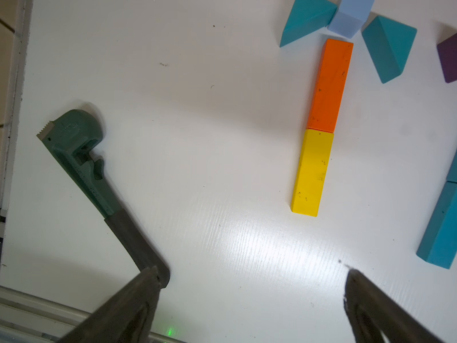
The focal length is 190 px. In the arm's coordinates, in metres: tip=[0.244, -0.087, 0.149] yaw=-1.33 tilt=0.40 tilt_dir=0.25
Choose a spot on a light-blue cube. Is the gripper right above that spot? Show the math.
Light-blue cube: pixel (349, 17)
Where the gripper would land: (251, 206)
Offset right in the image ≈ 0.096 m
Offset up in the image ≈ 0.184 m
Image right, in the arm's axes = (cos(yaw), sin(yaw)) = (cos(-1.33), sin(-1.33)) = (0.238, -0.971)
Image up, in the arm's axes = (-sin(yaw), cos(yaw)) = (0.971, 0.238)
Move = offset right · image right + offset up · image up = 0.096 · (0.238, -0.971) + 0.184 · (0.971, 0.238) = (0.202, -0.049) m
Target = tip + move = (0.244, -0.087) + (0.202, -0.049) = (0.446, -0.136) m
Length of the move = √(0.202² + (-0.049)²) = 0.208 m
Lined up (within 0.02 m)? 0.208 ≥ 0.02, so no
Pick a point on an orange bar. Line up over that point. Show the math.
Orange bar: pixel (330, 86)
Where the gripper would land: (251, 206)
Offset right in the image ≈ 0.085 m
Offset up in the image ≈ 0.128 m
Image right, in the arm's axes = (cos(yaw), sin(yaw)) = (cos(-1.33), sin(-1.33)) = (0.238, -0.971)
Image up, in the arm's axes = (-sin(yaw), cos(yaw)) = (0.971, 0.238)
Move = offset right · image right + offset up · image up = 0.085 · (0.238, -0.971) + 0.128 · (0.971, 0.238) = (0.145, -0.052) m
Target = tip + move = (0.244, -0.087) + (0.145, -0.052) = (0.389, -0.139) m
Length of the move = √(0.145² + (-0.052)²) = 0.154 m
Lined up before the move (within 0.02 m)? 0.154 ≥ 0.02, so no
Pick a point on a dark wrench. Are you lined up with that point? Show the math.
Dark wrench: pixel (90, 166)
Where the gripper would land: (251, 206)
Offset right in the image ≈ -0.184 m
Offset up in the image ≈ 0.048 m
Image right, in the arm's axes = (cos(yaw), sin(yaw)) = (cos(-1.33), sin(-1.33)) = (0.238, -0.971)
Image up, in the arm's axes = (-sin(yaw), cos(yaw)) = (0.971, 0.238)
Move = offset right · image right + offset up · image up = -0.184 · (0.238, -0.971) + 0.048 · (0.971, 0.238) = (0.003, 0.190) m
Target = tip + move = (0.244, -0.087) + (0.003, 0.190) = (0.247, 0.103) m
Length of the move = √(0.003² + 0.190²) = 0.190 m
Lined up (within 0.02 m)? 0.190 ≥ 0.02, so no
